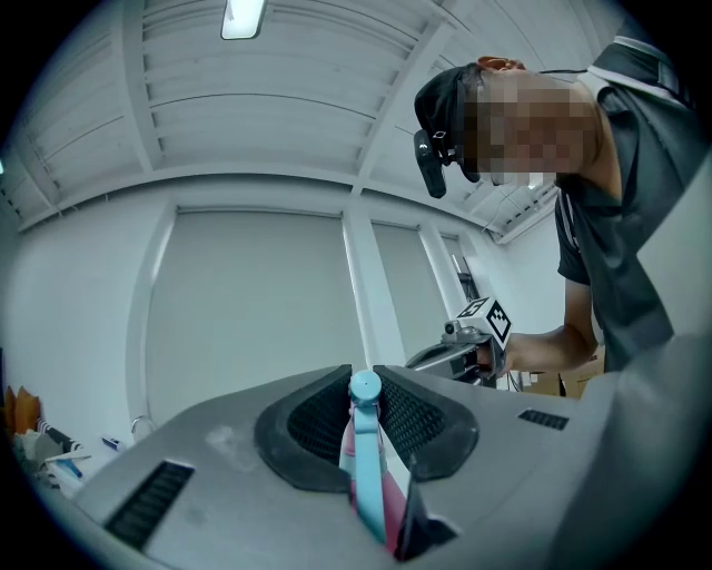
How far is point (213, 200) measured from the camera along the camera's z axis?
1.021 meters

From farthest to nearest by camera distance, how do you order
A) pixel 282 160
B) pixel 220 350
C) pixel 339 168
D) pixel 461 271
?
pixel 461 271 > pixel 339 168 > pixel 282 160 > pixel 220 350

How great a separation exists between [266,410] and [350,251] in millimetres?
1297

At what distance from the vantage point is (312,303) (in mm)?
1108

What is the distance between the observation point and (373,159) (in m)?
1.154

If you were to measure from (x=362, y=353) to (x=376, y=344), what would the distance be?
162 millimetres

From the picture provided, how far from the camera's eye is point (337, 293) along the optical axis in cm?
120.4

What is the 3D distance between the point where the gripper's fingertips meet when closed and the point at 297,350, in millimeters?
994

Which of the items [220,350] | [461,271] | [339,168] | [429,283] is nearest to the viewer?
[220,350]

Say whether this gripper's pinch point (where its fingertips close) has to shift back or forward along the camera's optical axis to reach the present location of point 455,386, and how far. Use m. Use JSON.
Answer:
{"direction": "back", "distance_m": 0.042}

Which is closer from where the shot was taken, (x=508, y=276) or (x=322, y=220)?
(x=322, y=220)

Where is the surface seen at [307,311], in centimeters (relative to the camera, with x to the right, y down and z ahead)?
(-32.7, 16.9, 107.8)

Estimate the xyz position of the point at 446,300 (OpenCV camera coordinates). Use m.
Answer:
(0.881, 0.142, 1.535)

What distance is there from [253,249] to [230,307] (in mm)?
440

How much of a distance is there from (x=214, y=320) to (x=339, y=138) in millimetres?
1577

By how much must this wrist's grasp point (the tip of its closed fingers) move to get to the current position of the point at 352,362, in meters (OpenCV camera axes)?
(-0.041, 0.455, 0.942)

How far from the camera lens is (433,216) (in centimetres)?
179.2

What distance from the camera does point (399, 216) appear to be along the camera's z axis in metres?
1.663

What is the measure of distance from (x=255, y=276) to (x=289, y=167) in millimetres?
858

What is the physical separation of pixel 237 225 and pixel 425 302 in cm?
171.5

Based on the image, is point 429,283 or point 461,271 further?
point 461,271

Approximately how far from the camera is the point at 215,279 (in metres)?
0.920

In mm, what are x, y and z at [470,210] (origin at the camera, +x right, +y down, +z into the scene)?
(1454, -963, 1822)

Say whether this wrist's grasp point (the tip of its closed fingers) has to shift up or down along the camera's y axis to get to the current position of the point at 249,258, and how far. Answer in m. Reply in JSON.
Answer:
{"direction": "up", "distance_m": 0.242}

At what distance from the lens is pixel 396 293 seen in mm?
1384

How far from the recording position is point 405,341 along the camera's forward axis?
1.243m

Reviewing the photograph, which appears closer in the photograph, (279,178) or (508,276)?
(279,178)
